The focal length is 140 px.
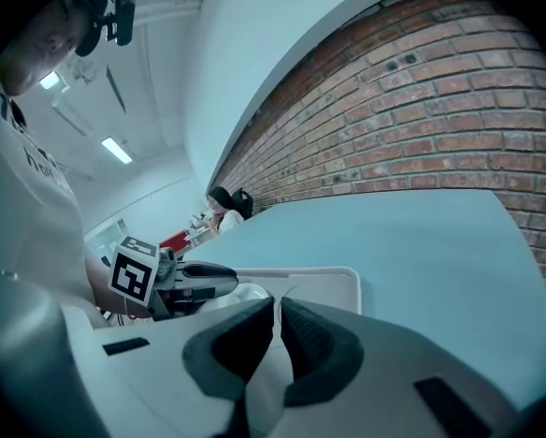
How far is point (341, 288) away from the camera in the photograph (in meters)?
0.163

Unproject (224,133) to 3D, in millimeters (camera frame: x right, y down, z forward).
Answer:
(-417, -745, 1100)

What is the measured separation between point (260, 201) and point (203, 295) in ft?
4.205

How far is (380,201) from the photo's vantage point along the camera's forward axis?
406 mm

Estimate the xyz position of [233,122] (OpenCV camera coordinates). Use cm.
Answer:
(-29.1, -71.1, 91.2)

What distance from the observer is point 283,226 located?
1.811 ft

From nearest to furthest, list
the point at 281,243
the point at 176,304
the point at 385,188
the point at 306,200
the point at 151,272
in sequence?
the point at 151,272 < the point at 176,304 < the point at 281,243 < the point at 385,188 < the point at 306,200

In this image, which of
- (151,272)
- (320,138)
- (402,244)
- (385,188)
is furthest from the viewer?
(320,138)

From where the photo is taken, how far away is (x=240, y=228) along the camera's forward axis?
83.8cm

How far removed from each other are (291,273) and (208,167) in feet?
7.363

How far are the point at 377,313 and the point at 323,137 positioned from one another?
71.0 centimetres

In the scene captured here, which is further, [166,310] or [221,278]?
[221,278]

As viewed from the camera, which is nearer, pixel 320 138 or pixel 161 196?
pixel 320 138

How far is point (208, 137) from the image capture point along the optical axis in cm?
146.5

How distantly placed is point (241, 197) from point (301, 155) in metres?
0.667

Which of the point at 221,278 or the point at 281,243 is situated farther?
the point at 281,243

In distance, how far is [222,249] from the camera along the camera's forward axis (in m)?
0.594

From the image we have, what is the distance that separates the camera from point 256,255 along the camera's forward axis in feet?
1.329

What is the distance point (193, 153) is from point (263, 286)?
320.7cm

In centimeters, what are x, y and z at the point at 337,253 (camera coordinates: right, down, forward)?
(13.2, 6.9, 26.8)

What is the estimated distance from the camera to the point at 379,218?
0.318m

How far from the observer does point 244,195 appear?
1.330 metres

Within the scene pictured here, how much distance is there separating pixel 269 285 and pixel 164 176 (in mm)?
4475
